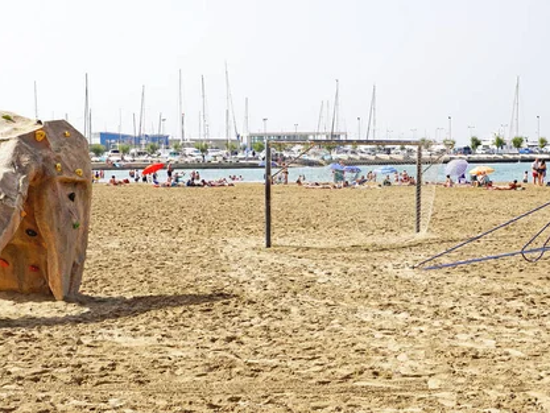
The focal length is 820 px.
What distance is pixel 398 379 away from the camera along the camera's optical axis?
640 centimetres

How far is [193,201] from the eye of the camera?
27.7 meters

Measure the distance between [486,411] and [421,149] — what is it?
12.3 meters

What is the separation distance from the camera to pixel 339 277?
11553mm

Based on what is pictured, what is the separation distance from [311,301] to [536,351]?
3159mm

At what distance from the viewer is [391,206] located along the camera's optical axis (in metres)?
21.5

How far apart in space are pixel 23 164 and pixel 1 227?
860 millimetres

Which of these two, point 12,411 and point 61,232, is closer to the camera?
point 12,411

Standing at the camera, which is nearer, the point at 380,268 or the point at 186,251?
the point at 380,268

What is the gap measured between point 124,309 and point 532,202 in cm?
1971

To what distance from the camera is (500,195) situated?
2978 cm

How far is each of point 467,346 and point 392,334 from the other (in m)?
0.80

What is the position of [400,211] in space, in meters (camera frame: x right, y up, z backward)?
(3.13, -0.13, -20.53)

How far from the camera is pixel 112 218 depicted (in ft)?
68.4

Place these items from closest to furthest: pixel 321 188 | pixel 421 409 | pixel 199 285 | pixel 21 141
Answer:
pixel 421 409 → pixel 21 141 → pixel 199 285 → pixel 321 188

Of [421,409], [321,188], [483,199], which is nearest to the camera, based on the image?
[421,409]

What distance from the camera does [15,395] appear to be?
19.9ft

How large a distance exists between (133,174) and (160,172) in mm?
18032

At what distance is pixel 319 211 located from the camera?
23150 mm

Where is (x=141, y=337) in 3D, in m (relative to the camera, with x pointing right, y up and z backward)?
(-1.28, -1.25, -7.94)

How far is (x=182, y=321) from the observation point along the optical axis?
28.4 feet

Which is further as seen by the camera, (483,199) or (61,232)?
(483,199)

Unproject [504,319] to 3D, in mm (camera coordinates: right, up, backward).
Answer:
(2401, -1187, -8567)
